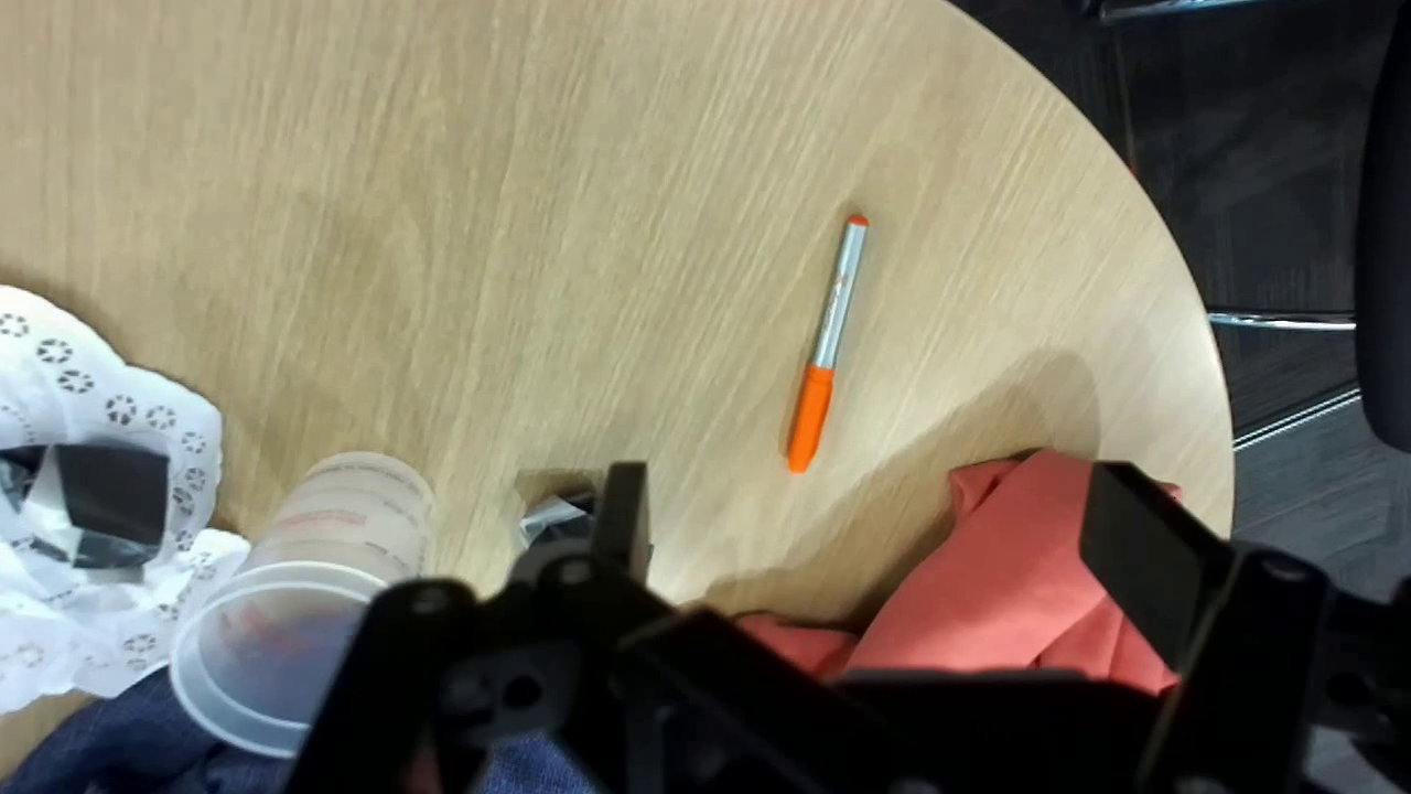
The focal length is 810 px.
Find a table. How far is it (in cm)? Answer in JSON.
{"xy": [463, 222], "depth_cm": 34.9}
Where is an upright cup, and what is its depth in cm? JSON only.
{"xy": [332, 534], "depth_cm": 32.9}
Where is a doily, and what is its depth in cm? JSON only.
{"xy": [83, 398], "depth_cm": 35.3}
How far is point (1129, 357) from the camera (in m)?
0.44
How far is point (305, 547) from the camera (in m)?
0.32
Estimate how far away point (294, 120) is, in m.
0.32
